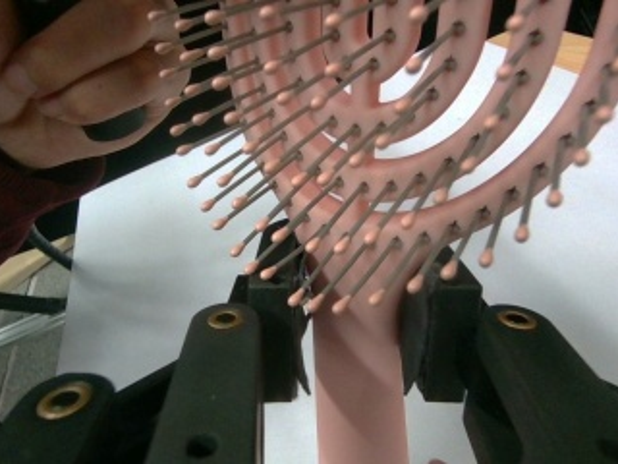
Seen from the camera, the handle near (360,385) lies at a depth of 0.097 m.
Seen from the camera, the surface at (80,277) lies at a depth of 0.370 m.
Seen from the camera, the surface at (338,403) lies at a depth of 0.099 m.
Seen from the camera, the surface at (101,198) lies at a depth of 0.465 m.
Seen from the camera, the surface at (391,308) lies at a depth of 0.094 m.
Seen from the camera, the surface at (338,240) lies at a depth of 0.084 m.
